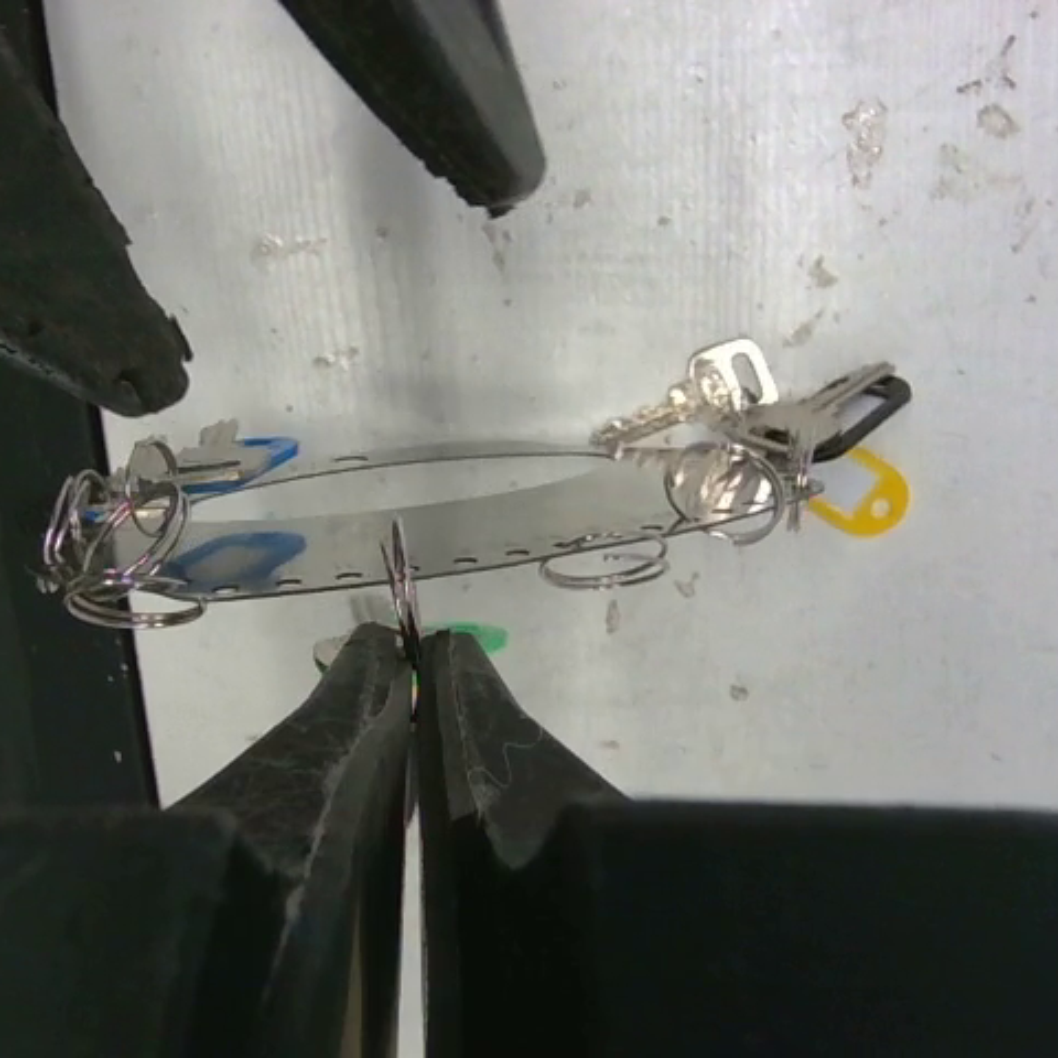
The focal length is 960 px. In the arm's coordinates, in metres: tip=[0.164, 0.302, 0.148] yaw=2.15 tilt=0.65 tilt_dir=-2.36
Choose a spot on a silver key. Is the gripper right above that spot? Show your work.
Silver key: pixel (728, 384)
Spot straight below the gripper: (494, 479)
Offset right in the image: about 0.065 m
Offset up in the image: about 0.029 m
Image right, in the arm's axes = (cos(yaw), sin(yaw)) = (cos(2.15), sin(2.15)) = (-0.547, 0.837)
Image up, in the arm's axes = (-sin(yaw), cos(yaw)) = (-0.837, -0.547)
Move = offset right * image right + offset up * image up = 0.065 * (-0.547, 0.837) + 0.029 * (-0.837, -0.547) = (-0.060, 0.039) m
Goal = tip + move = (0.164, 0.302) + (-0.060, 0.039) = (0.104, 0.341) m
Length of the move = sqrt((-0.060)^2 + 0.039^2) = 0.072 m
Lined up (within 0.02 m)? 0.072 >= 0.02, so no
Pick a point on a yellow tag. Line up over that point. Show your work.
Yellow tag: pixel (876, 516)
Spot straight below the gripper: (494, 479)
Offset right in the image: about 0.109 m
Offset up in the image: about -0.008 m
Image right, in the arm's axes = (cos(yaw), sin(yaw)) = (cos(2.15), sin(2.15)) = (-0.547, 0.837)
Image up, in the arm's axes = (-sin(yaw), cos(yaw)) = (-0.837, -0.547)
Move = offset right * image right + offset up * image up = 0.109 * (-0.547, 0.837) + (-0.008) * (-0.837, -0.547) = (-0.053, 0.096) m
Goal = tip + move = (0.164, 0.302) + (-0.053, 0.096) = (0.111, 0.398) m
Length of the move = sqrt((-0.053)^2 + 0.096^2) = 0.110 m
Already lined up (within 0.02 m)? 0.110 >= 0.02, so no
